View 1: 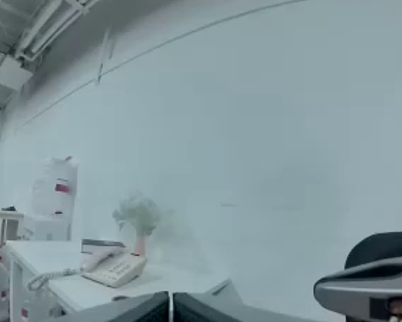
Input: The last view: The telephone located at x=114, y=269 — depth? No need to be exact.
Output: 60 cm
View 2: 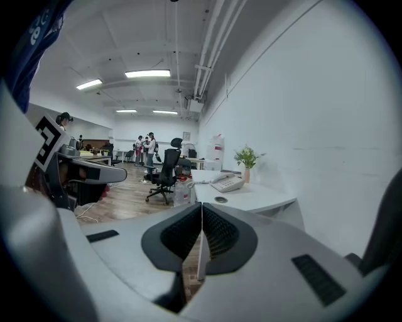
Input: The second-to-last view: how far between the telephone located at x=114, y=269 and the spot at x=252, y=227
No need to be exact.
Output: 55 cm
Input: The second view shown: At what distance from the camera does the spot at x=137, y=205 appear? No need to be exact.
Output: 144 cm
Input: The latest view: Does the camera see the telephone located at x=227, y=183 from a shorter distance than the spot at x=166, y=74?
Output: yes
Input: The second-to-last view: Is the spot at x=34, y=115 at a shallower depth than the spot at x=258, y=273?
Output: no
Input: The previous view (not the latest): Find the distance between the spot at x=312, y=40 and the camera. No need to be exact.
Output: 90 cm
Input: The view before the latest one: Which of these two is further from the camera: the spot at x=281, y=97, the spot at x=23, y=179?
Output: the spot at x=23, y=179
